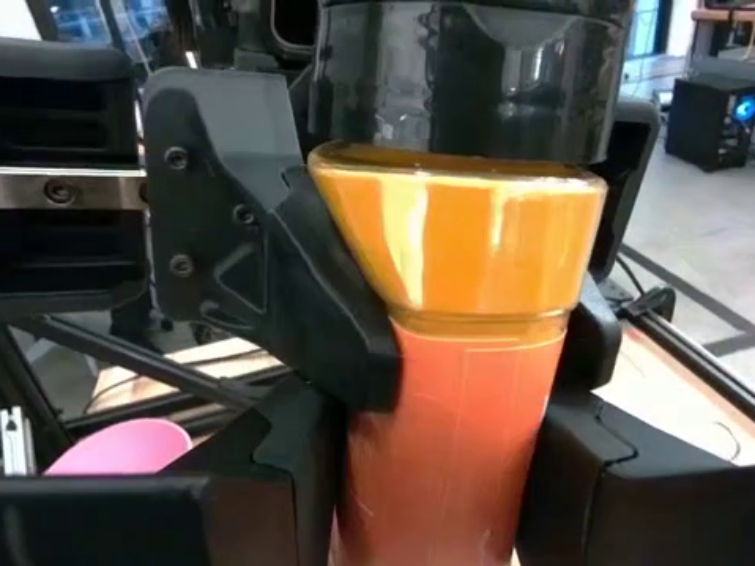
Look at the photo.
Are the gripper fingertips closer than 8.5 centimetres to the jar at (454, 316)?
yes
